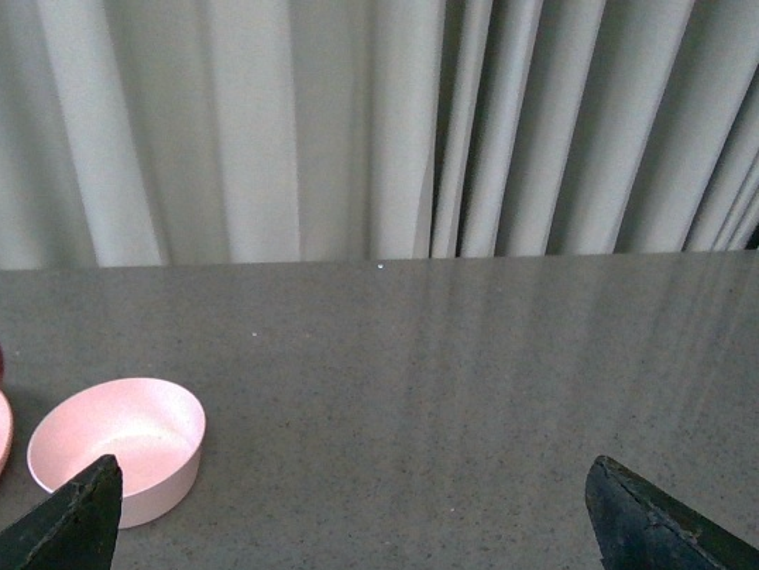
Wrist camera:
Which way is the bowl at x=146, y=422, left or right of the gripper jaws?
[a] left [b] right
[a] left
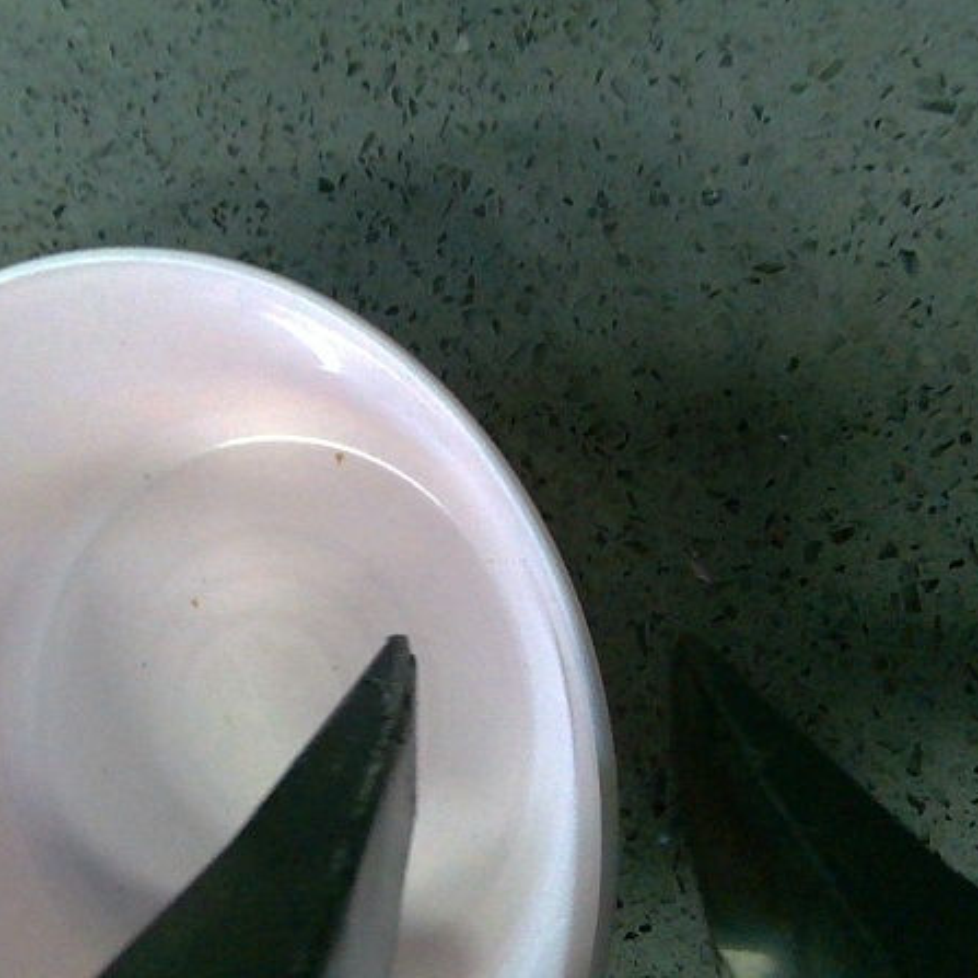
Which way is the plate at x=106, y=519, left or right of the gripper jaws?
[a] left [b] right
[a] left
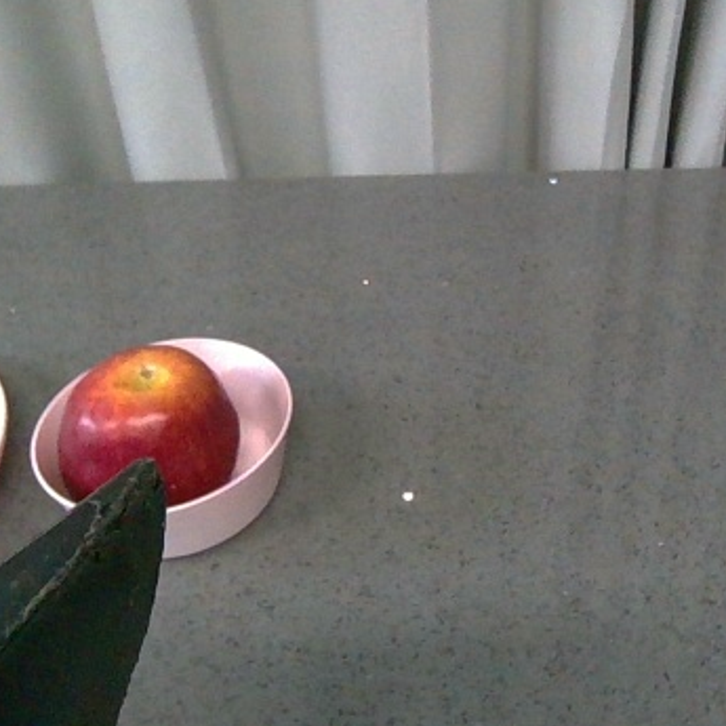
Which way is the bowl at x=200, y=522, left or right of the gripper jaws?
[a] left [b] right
[a] left
